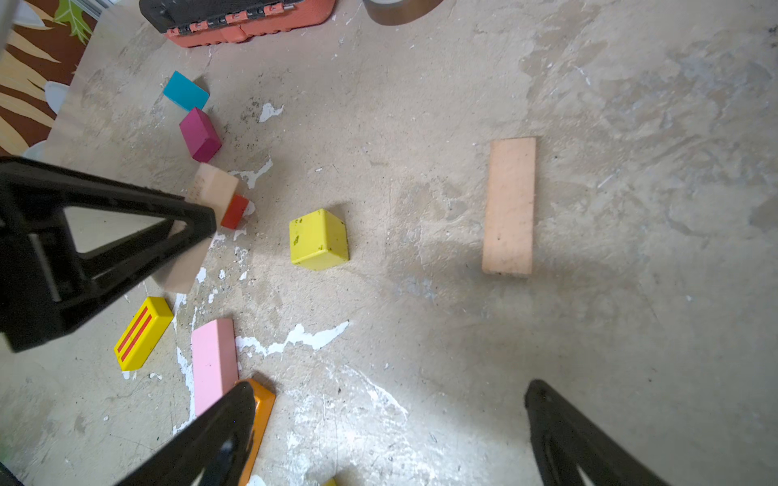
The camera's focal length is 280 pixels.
fingertip line-up move for the yellow cube seen at (317, 231) (m)	0.04 left / 0.01 up
the yellow cube seen at (317, 231) depth from viewpoint (m)	0.18
